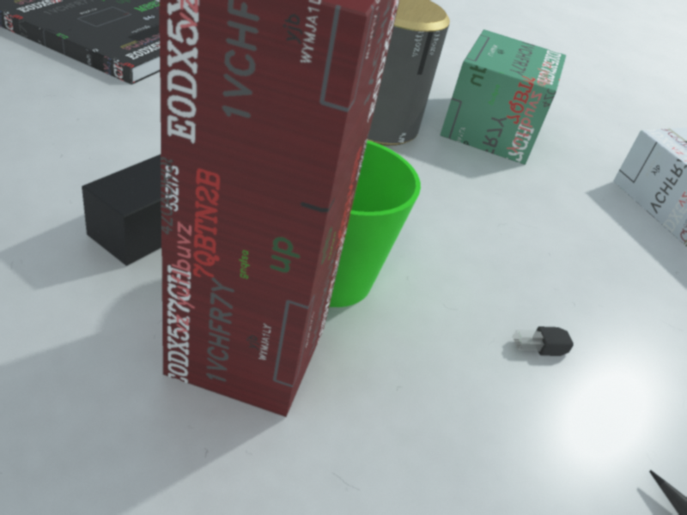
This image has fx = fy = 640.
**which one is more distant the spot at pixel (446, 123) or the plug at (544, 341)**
Comparing how far the spot at pixel (446, 123) and the plug at (544, 341) are from the camera, the farther is the spot at pixel (446, 123).

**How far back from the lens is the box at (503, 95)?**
In this image, the depth of the box at (503, 95) is roughly 0.550m.

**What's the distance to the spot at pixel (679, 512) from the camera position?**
The spot at pixel (679, 512) appears at a camera distance of 0.323m.

